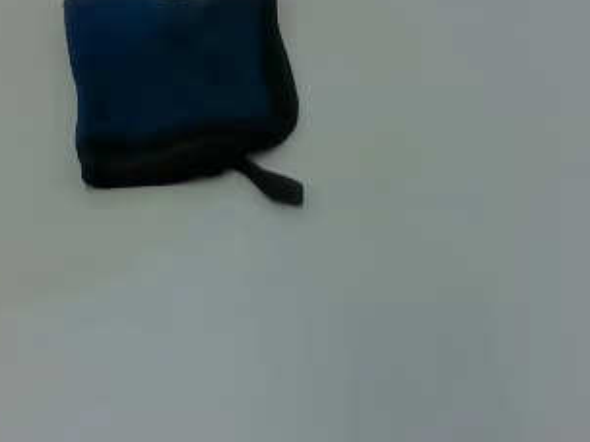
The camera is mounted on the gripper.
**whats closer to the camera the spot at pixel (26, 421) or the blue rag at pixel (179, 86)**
That would be the spot at pixel (26, 421).

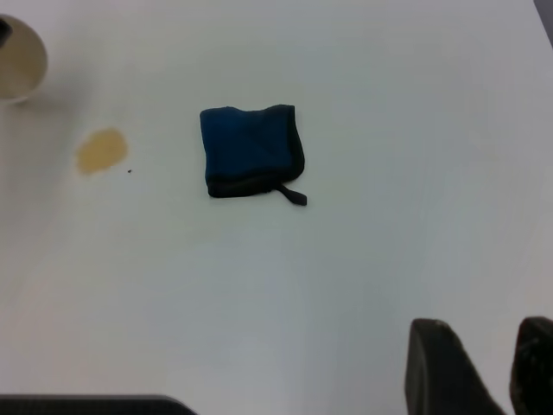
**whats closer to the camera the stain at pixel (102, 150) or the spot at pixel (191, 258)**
That would be the spot at pixel (191, 258).

